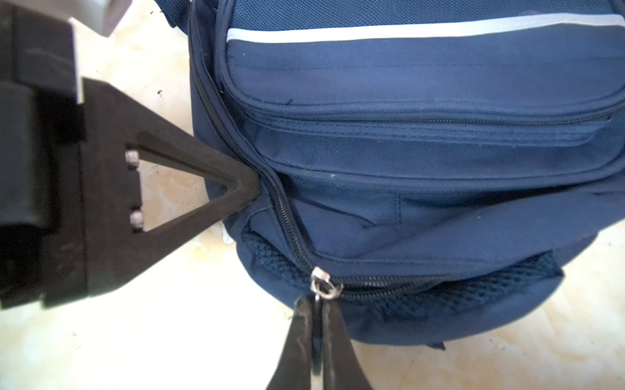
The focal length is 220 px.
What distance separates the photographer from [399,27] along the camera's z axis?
0.12 meters

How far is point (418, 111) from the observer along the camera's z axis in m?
0.10

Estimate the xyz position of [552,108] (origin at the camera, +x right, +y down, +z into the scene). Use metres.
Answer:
(0.108, -0.036, 0.098)

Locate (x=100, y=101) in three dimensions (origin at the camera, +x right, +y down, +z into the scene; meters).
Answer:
(-0.072, -0.030, 0.075)

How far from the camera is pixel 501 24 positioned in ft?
0.39

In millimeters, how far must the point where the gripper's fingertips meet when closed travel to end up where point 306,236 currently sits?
38

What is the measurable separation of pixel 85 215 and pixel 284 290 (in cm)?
9.1

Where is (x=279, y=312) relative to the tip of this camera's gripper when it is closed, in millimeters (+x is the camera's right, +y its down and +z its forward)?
(-21, 18, 41)

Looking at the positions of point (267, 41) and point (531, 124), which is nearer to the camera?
point (531, 124)

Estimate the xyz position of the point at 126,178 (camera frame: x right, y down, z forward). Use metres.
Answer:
(-0.067, -0.005, 0.079)

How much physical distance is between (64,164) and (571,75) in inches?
8.24

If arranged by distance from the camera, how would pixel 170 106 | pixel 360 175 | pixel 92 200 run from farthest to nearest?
pixel 170 106
pixel 360 175
pixel 92 200

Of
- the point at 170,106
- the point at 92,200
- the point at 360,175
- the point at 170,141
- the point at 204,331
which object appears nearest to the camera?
the point at 92,200

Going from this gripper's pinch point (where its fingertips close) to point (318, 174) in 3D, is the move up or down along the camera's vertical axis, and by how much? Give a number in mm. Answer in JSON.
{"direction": "up", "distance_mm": 61}

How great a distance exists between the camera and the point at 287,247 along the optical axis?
0.389 ft

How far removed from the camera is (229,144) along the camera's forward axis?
5.27 inches

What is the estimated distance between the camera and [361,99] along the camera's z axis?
106 millimetres

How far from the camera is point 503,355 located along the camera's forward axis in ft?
0.39

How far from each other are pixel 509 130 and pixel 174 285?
0.21m

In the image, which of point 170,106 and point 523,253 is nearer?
point 523,253

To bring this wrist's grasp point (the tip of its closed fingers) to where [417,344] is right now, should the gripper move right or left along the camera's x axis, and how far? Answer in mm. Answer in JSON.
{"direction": "right", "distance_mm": 55}

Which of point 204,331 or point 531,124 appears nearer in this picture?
point 531,124

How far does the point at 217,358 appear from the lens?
13.1 cm

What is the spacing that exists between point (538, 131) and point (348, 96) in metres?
0.09

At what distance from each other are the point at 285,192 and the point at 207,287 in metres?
0.08

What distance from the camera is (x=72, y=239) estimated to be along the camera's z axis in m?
0.07
